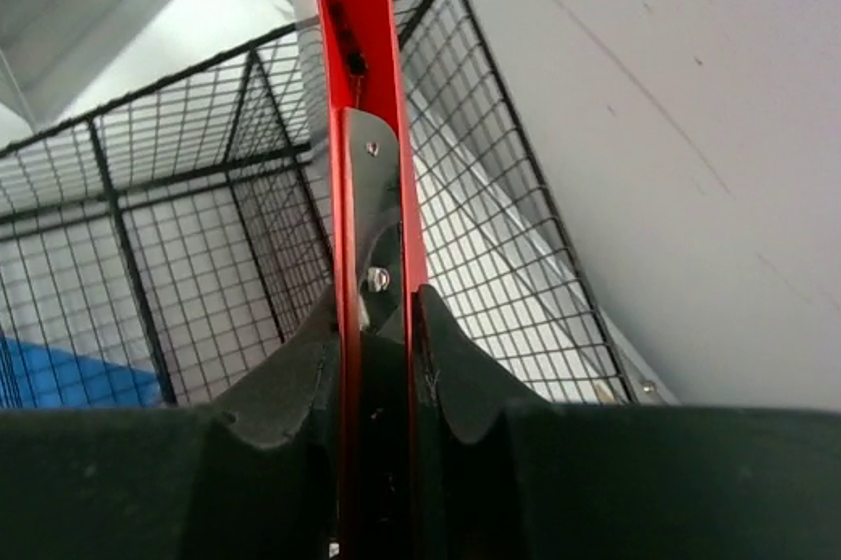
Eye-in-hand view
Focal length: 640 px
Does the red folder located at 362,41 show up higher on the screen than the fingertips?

yes

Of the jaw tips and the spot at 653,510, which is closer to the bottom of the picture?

the spot at 653,510

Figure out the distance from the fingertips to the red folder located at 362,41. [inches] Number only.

2.4

